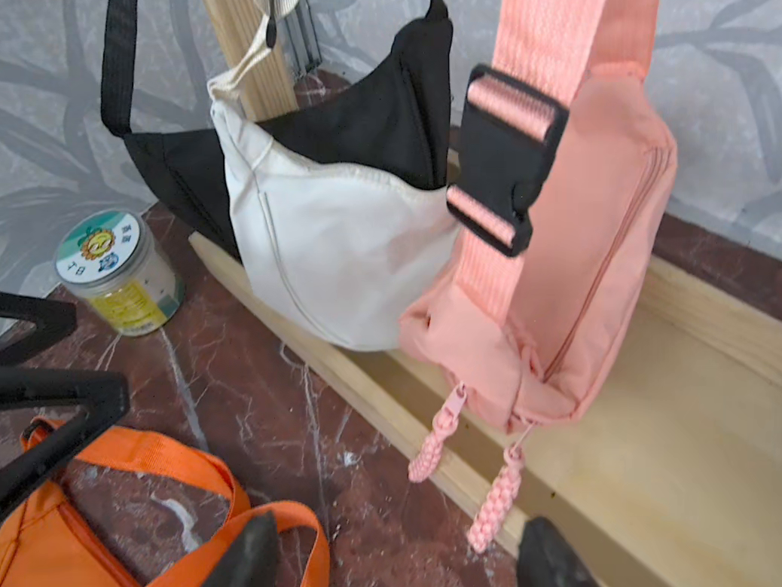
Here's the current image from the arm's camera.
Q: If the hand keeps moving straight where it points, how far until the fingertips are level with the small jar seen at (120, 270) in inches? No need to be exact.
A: 13 inches.
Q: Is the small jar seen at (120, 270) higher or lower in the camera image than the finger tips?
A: Higher.
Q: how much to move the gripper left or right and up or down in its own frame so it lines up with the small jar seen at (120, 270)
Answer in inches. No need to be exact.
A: 9 inches to the left, 5 inches down.
